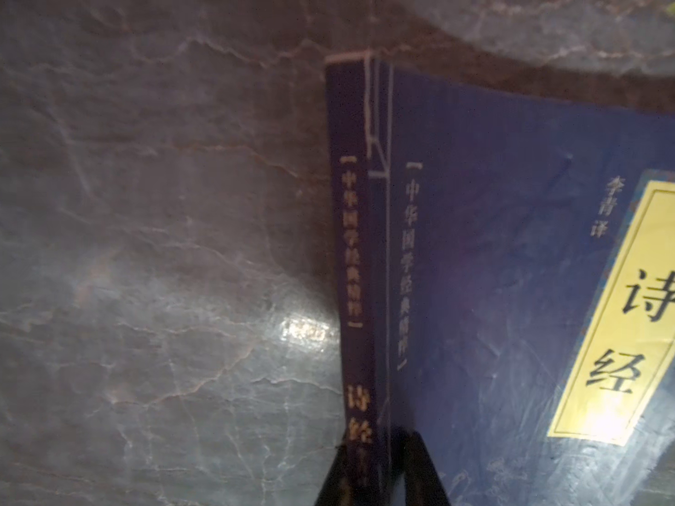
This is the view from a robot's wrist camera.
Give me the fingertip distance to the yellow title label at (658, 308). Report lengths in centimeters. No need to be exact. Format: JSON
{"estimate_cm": 10}
